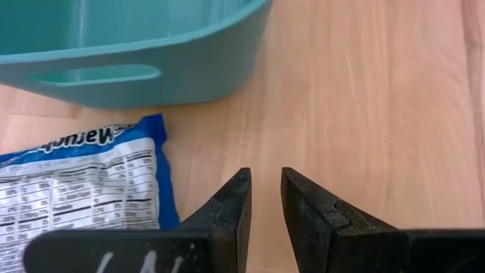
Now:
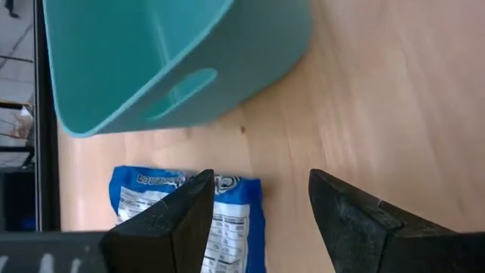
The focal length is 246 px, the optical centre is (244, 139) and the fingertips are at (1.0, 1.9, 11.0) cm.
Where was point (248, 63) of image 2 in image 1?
[192, 78]
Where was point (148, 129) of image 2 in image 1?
[30, 90]
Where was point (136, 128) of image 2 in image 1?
[15, 83]
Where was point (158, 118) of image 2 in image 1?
[57, 85]
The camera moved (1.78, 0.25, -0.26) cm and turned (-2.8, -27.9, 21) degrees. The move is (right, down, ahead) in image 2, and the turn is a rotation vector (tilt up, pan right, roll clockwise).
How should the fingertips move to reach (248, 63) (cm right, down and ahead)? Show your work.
In image 1: (192, 78)
Lens distortion: small
Without the rotation = (192, 78) rotated by (2.8, 27.9, -21) degrees = (290, 66)
Shift in x = 290 - 248 = 42 px
Pixels from centre = 290 - 244 = 46 px
Depth = (focal length * move right - pixels from centre * move ahead) / shift = (246 * 1.78 - 46 * (-0.26)) / 42 = (437.88 - (-11.96)) / 42 = 449.84 / 42 = 10.7 cm
Right of the camera = (x - centre x) * depth / focal length = (248 - 244) * 10.7 / 246 = 0.2 cm
Down from the camera = (y - centre y) * depth / focal length = (63 - 139) * 10.7 / 246 = -3.3 cm
Offset = (right, down, depth) - fingertips = (0.2, -3.3, 10.7) - (1.0, 1.9, 11.0) = (-0.8, -5.2, -0.3) cm
Between the fingers? no
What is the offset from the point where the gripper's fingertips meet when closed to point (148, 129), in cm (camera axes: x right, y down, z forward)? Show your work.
In image 1: (30, 90)
Lens distortion: small
Without the rotation = (30, 90) rotated by (2.8, 27.9, -21) degrees = (180, 133)
Shift in x = 180 - 148 = 32 px
Pixels from centre = 180 - 244 = -64 px
Depth = (focal length * move right - pixels from centre * move ahead) / shift = (246 * 1.78 - (-64) * (-0.26)) / 32 = (437.88 - 16.64) / 32 = 421.24 / 32 = 13.2 cm
Right of the camera = (x - centre x) * depth / focal length = (148 - 244) * 13.2 / 246 = -5.2 cm
Down from the camera = (y - centre y) * depth / focal length = (129 - 139) * 13.2 / 246 = -0.5 cm
Offset = (right, down, depth) - fingertips = (-5.2, -0.5, 13.2) - (1.0, 1.9, 11.0) = (-6.2, -2.4, 2.2) cm
Between the fingers? no
